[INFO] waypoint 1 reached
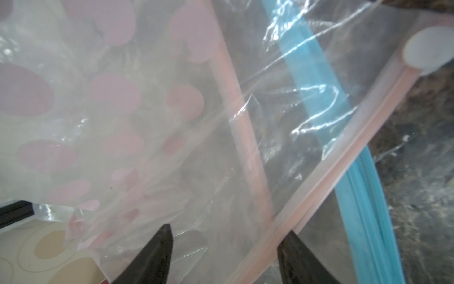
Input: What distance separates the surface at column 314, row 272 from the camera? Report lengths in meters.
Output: 0.06
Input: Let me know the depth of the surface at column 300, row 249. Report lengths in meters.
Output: 0.07
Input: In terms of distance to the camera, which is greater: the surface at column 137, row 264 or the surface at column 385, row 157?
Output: surface at column 385, row 157
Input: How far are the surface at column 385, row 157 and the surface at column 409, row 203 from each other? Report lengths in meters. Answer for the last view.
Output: 0.03
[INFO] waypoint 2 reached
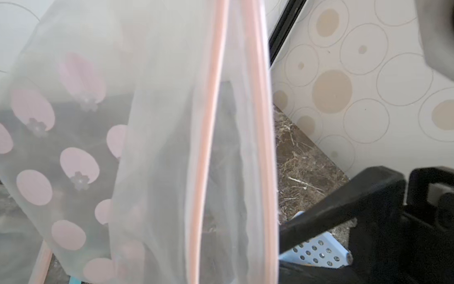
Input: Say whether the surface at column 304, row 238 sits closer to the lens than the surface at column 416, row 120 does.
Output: Yes.
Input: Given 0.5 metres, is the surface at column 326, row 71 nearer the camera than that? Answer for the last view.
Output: No.
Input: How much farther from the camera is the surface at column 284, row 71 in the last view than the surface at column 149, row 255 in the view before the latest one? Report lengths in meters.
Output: 0.81
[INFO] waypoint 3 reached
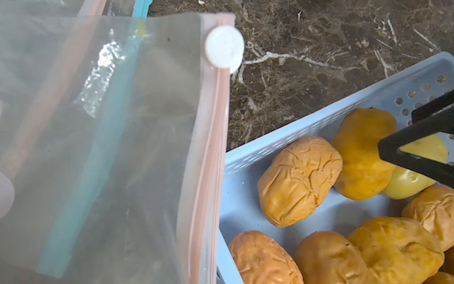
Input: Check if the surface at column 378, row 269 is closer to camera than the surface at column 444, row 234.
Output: Yes.
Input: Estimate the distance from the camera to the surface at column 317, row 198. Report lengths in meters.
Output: 0.24
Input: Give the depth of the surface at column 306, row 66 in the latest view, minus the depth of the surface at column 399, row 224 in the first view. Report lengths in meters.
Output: 0.27
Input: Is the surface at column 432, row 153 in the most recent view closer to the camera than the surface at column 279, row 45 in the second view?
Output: Yes.
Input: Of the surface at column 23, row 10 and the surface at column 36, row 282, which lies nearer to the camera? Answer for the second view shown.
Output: surface at column 36, row 282
